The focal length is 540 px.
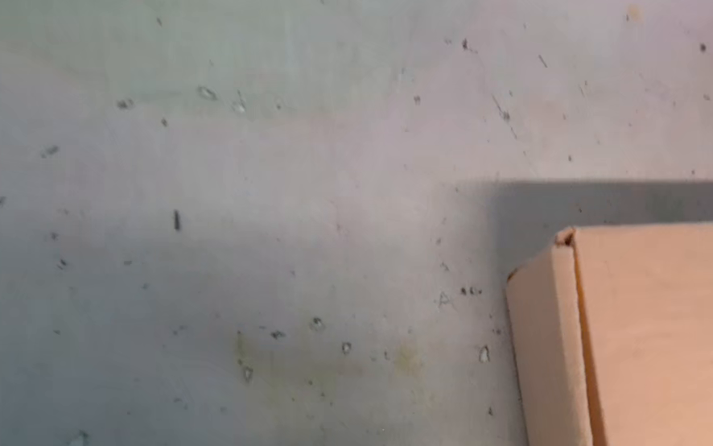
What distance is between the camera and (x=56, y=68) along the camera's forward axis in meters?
0.19

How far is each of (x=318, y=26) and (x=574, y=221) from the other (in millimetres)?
103

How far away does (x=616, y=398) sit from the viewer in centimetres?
12.5

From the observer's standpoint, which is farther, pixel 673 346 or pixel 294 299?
pixel 294 299

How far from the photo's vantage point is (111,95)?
0.616 ft

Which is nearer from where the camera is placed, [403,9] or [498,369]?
[498,369]

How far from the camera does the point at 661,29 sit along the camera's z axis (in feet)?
0.71

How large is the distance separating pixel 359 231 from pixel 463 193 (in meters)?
0.04

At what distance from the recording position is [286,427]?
0.521 ft

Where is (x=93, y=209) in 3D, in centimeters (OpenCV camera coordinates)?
(-6.8, -0.1, 17.6)

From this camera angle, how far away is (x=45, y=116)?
184 mm

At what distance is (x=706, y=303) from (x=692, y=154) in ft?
0.28

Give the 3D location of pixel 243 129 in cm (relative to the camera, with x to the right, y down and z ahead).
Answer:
(-3.1, -2.4, 18.8)

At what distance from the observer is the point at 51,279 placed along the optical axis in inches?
6.67

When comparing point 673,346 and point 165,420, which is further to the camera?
point 165,420

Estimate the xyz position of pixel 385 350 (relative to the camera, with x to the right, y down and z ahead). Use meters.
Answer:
(0.009, 0.037, 0.168)

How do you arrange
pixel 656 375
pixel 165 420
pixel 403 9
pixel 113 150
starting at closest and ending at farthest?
1. pixel 656 375
2. pixel 165 420
3. pixel 113 150
4. pixel 403 9

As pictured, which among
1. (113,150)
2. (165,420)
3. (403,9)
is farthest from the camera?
(403,9)

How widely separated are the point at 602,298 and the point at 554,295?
0.01 metres

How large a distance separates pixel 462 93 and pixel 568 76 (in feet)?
0.14

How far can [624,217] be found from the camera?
0.19 metres

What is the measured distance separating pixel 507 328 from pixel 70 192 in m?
0.13

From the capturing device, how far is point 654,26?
0.713 feet
